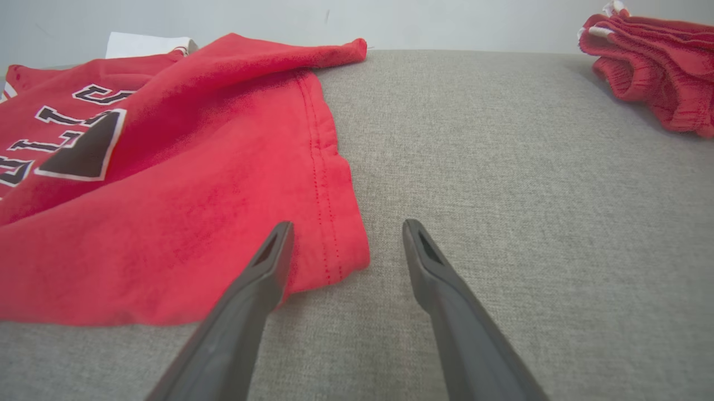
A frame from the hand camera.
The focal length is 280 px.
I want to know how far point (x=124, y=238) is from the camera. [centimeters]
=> 12.4 centimeters.
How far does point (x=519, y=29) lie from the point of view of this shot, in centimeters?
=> 40.2 centimeters.
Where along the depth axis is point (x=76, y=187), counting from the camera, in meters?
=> 0.143 meters.
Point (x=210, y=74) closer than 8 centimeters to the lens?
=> No.
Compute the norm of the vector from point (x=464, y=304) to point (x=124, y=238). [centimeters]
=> 14.8 centimeters.
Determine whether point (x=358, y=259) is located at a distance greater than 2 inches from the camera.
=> Yes.
